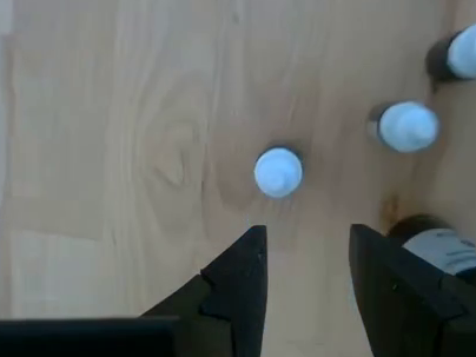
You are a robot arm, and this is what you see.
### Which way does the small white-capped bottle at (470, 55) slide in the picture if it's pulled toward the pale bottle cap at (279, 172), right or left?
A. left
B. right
A. left

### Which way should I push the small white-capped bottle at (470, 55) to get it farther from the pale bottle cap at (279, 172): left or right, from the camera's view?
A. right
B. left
A. right

